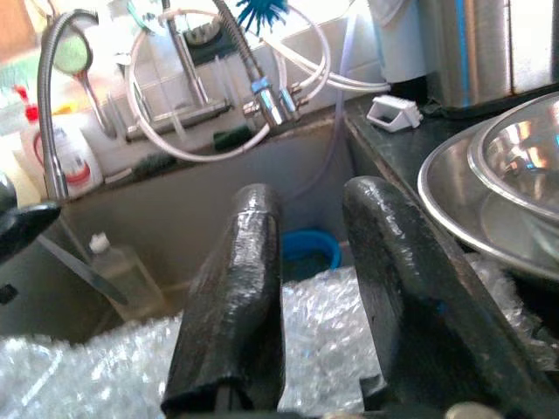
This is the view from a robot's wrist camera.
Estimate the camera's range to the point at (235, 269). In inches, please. roughly 2.4 inches
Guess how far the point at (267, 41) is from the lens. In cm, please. roughly 46.6 centimetres
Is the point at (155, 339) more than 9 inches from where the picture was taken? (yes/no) no
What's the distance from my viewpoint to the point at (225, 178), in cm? roughly 56.1 centimetres
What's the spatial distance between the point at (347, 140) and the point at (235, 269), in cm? roughly 47.2 centimetres
